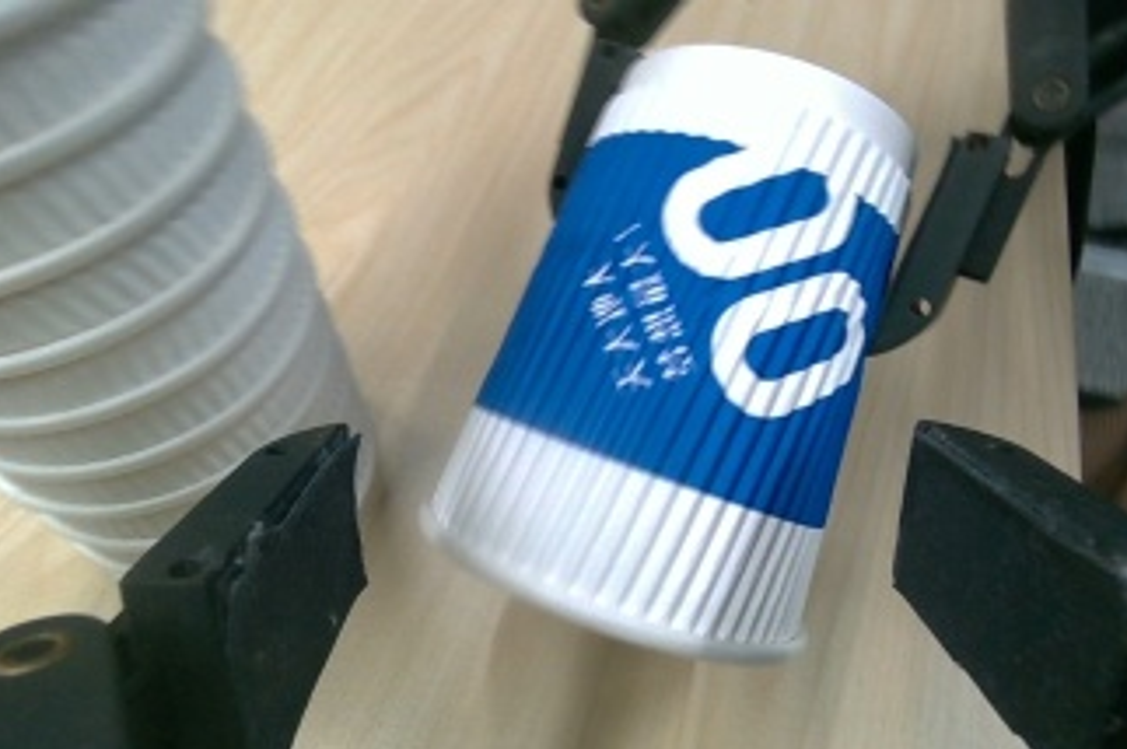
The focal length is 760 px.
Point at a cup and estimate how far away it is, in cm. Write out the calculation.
Location: (635, 484)
Edge pixels: (593, 624), (835, 77)
Span in the image = sqrt((835 - 593)^2 + (624 - 77)^2) = 598 px
True span: about 9.1 cm
Distance = focal length * true span / span in the image = 760 * 9.1 / 598 = 11.6 cm
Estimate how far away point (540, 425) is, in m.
0.117
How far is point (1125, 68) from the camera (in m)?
0.114
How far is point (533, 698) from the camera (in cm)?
17.3
